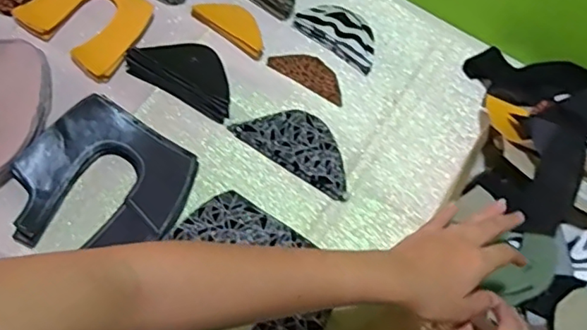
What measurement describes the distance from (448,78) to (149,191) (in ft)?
1.350

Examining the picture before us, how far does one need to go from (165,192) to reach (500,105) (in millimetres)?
398

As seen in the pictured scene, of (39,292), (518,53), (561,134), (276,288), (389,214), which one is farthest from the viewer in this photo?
(518,53)

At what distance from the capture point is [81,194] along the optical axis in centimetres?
63.5

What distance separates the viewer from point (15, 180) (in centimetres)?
63.0

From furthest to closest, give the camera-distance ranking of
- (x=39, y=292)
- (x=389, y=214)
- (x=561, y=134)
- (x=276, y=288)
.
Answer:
(x=389, y=214) → (x=561, y=134) → (x=276, y=288) → (x=39, y=292)

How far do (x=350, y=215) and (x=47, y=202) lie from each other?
347 mm

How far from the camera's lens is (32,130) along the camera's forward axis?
60.7cm

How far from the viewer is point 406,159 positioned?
705 mm

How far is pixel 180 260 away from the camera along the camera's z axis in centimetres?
37.0

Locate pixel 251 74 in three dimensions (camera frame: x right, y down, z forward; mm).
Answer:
(-56, -119, 721)

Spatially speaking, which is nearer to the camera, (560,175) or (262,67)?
(560,175)

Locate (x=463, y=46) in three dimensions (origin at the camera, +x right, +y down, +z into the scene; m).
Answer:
(0.223, -0.160, 0.769)

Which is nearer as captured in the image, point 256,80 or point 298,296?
point 298,296

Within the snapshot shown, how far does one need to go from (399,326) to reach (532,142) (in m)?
0.235

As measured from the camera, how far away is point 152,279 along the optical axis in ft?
1.162

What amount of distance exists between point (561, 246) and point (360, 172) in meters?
0.224

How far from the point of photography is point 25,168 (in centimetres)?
59.8

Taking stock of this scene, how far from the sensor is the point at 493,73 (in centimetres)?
74.7

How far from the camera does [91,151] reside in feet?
2.049

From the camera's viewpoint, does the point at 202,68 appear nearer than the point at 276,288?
No

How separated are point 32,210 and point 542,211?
54.1 centimetres

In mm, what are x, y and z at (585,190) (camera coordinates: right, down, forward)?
(294, 25, 613)
